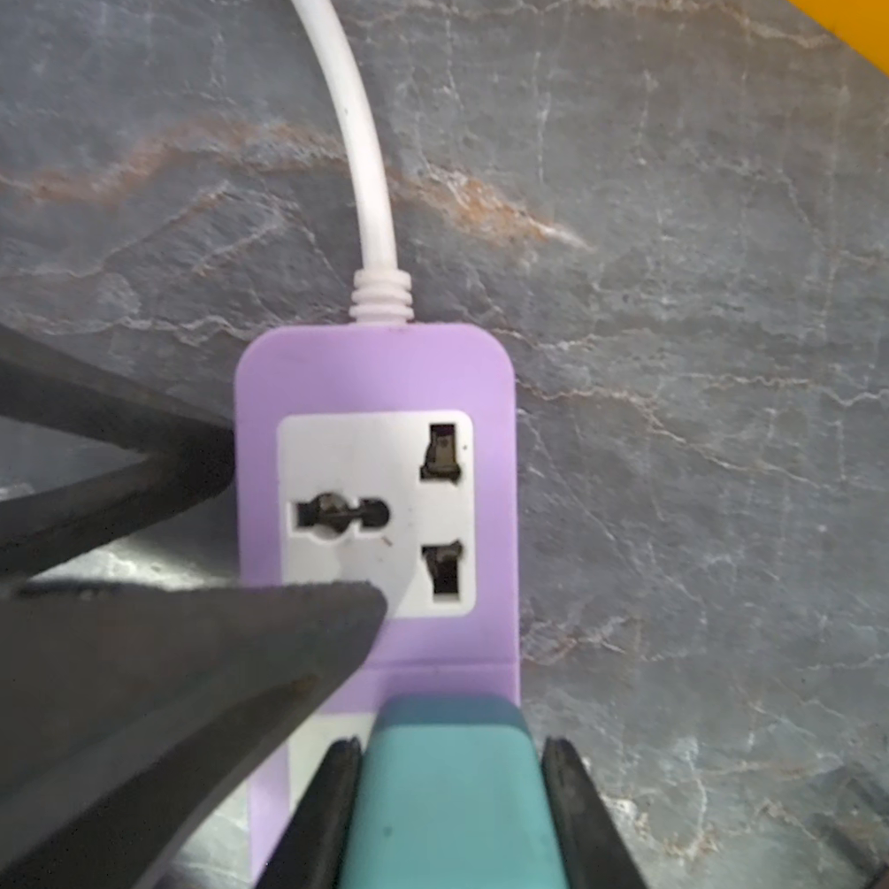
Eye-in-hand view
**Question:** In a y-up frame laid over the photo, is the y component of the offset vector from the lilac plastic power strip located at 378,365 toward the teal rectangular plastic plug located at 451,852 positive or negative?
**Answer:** negative

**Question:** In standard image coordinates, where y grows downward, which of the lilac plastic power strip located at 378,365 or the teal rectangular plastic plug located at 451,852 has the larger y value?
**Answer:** the teal rectangular plastic plug

